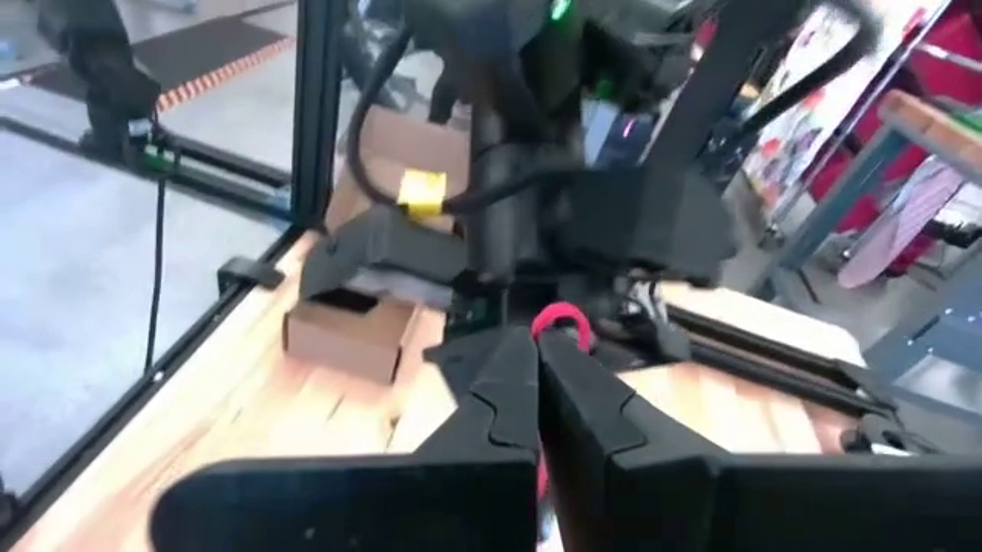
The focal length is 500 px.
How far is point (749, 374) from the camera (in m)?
0.59
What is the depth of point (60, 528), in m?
0.31
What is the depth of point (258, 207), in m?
0.58
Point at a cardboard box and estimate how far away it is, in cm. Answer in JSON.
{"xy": [353, 342], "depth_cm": 42.9}
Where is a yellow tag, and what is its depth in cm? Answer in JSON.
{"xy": [424, 184], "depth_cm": 16.6}
